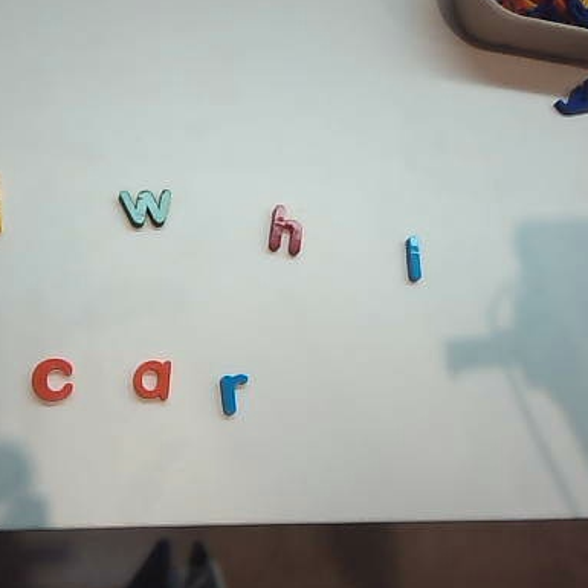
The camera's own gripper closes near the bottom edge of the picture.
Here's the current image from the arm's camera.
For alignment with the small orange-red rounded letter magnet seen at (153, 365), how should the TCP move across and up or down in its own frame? left 4.9 centimetres, down 16.1 centimetres
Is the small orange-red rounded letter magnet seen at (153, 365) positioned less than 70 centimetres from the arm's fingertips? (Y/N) Y
